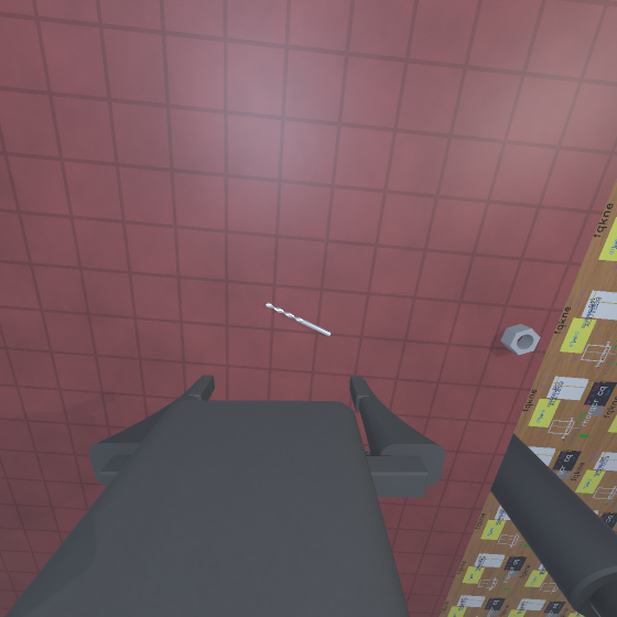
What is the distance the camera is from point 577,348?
35.45 inches

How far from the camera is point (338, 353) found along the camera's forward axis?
20.2cm

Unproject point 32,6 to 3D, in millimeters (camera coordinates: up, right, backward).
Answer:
(168, -154, -139)

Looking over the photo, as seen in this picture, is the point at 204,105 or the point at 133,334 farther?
the point at 133,334

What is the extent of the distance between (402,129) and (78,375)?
0.999 ft

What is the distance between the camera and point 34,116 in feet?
0.507

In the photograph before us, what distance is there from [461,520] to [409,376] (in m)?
0.184

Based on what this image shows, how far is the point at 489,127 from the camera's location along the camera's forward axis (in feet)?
0.513

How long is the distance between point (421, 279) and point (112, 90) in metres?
0.231

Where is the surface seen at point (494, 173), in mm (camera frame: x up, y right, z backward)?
(88, 122, -164)

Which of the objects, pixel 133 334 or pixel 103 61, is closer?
pixel 103 61

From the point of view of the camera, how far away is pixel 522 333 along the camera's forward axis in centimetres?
18.6

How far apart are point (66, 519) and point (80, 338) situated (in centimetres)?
21.2

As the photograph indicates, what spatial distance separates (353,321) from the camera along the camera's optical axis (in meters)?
0.194

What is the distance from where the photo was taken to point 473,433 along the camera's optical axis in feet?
0.739

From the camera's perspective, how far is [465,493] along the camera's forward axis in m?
0.246

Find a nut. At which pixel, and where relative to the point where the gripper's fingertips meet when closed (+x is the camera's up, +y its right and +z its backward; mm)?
(523, 343), offset (6, 179, -83)
